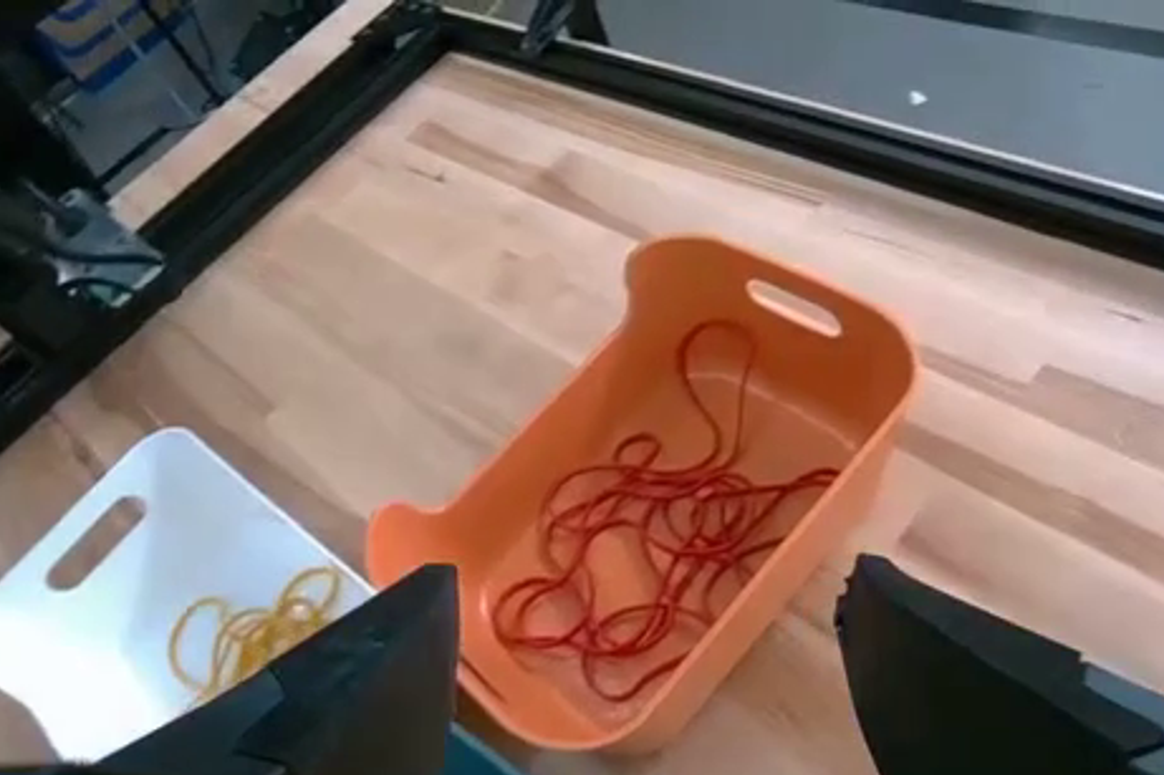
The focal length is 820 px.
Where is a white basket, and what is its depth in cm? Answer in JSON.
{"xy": [64, 647], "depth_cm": 40.6}
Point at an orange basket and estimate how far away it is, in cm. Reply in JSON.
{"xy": [821, 400], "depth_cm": 37.1}
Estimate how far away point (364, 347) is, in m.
0.513
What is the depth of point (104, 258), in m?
0.597
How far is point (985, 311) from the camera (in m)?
0.393
